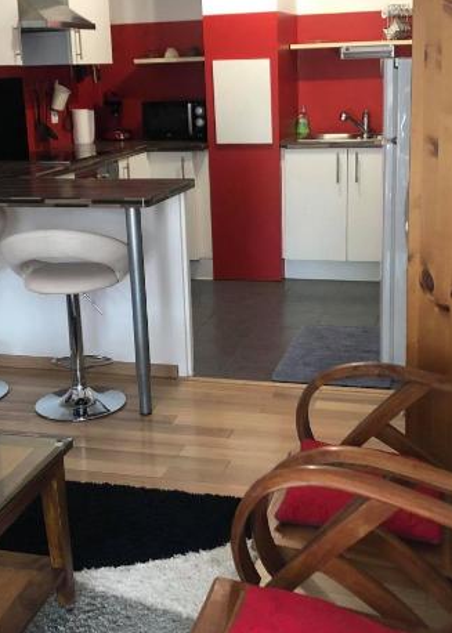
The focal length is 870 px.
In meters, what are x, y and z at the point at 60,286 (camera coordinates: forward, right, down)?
(3.58, -0.68, -0.12)

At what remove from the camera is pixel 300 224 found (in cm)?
604

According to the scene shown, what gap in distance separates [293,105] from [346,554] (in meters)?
4.64

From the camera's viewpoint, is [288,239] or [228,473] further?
[288,239]

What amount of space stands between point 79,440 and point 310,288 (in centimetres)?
272

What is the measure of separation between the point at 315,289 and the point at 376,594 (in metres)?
3.95

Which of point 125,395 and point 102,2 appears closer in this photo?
point 125,395

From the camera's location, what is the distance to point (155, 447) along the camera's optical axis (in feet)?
11.5

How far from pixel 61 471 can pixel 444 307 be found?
126 cm

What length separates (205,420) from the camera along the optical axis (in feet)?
12.3

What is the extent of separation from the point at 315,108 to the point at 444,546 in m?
4.71

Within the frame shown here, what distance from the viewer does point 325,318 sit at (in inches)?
205

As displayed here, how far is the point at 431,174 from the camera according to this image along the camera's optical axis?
2.61m

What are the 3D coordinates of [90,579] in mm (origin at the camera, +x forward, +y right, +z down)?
(2625, -405, 785)

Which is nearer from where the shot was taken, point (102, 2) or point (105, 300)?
point (105, 300)

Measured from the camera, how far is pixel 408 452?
2.67 metres

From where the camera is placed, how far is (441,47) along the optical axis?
2501 mm

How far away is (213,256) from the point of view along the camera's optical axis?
6.21 meters

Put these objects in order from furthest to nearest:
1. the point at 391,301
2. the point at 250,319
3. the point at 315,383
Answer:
the point at 250,319 → the point at 391,301 → the point at 315,383

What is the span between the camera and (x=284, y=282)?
20.1 ft

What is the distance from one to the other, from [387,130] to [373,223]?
2.22 m

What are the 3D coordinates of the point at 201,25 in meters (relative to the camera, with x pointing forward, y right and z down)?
(6.49, -0.19, -2.20)

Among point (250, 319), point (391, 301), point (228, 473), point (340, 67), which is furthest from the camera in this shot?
point (340, 67)
